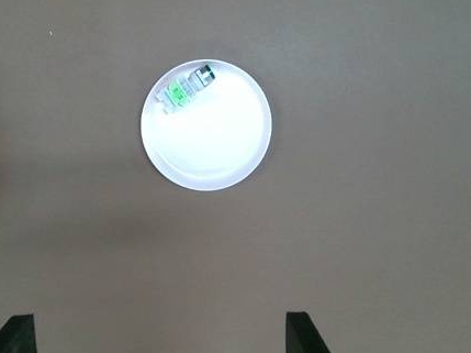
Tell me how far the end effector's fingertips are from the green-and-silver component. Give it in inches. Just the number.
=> 17.7
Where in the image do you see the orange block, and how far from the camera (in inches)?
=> not in this picture
